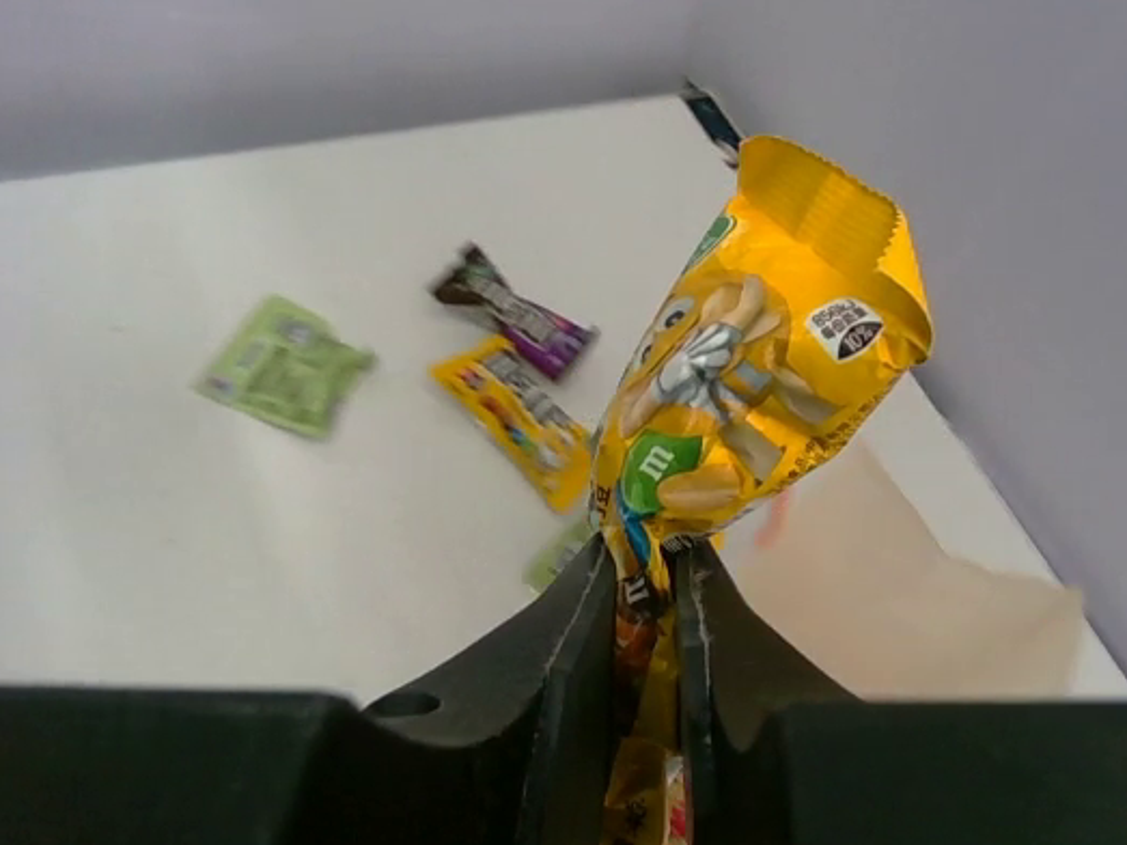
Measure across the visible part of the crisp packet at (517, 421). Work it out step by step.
Real size ≈ 4.4 cm
Opposite edges: (497, 440), (546, 397)
Apparent size = √((546 − 497)² + (440 − 397)²) = 65 px
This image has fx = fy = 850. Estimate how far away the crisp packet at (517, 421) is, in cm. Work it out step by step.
Depth = focal length × real size / apparent size = 850 × 4.4 / 65 = 57.5 cm
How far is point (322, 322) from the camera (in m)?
0.609
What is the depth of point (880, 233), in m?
0.115
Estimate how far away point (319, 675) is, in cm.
49.1
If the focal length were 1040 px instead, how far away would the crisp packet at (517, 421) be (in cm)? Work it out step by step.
Depth = focal length × real size / apparent size = 1040 × 4.4 / 65 = 70.4 cm
